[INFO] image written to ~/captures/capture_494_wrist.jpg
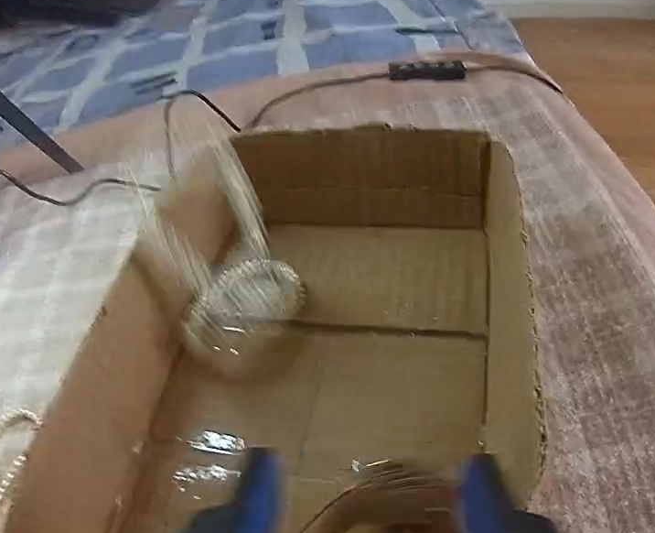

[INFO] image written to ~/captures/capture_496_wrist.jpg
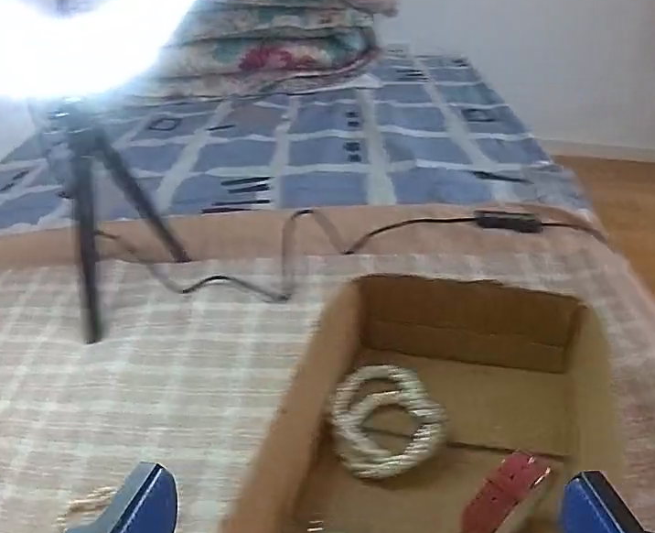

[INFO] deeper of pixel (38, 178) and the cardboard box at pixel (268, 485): Pixel (38, 178).
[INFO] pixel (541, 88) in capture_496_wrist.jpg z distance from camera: 62.1 inches.
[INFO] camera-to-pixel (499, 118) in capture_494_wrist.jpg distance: 16.3 inches.
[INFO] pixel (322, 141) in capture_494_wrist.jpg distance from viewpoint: 12.3 inches.
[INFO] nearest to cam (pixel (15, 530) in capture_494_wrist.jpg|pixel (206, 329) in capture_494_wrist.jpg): Pixel (15, 530) in capture_494_wrist.jpg.
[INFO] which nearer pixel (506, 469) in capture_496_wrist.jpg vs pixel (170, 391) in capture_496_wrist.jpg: Pixel (506, 469) in capture_496_wrist.jpg.
